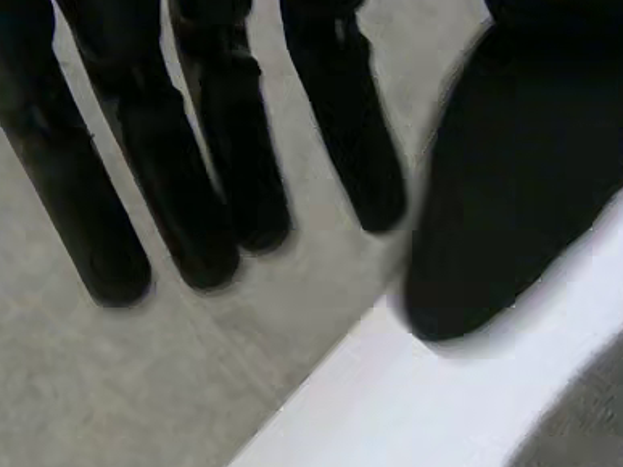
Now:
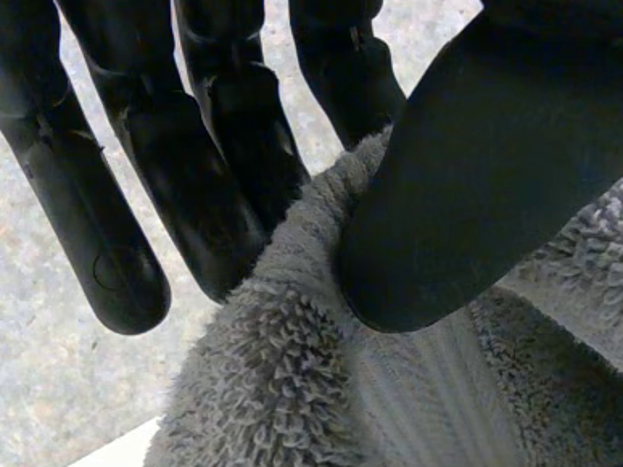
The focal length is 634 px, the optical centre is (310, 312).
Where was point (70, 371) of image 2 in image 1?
out of view
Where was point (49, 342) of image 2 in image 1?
out of view
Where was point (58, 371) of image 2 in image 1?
out of view
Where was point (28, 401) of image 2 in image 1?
out of view
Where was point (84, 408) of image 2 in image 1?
out of view
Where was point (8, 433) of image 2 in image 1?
out of view
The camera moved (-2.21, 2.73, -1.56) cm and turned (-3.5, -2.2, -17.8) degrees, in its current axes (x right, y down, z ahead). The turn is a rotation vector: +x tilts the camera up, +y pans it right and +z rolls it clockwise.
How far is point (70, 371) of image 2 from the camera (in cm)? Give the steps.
In image 1: out of view, so can't triangulate
Estimated depth ≈ 65.0 cm
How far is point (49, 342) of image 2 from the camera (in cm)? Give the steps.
In image 1: out of view, so can't triangulate
Estimated depth ≈ 63.9 cm
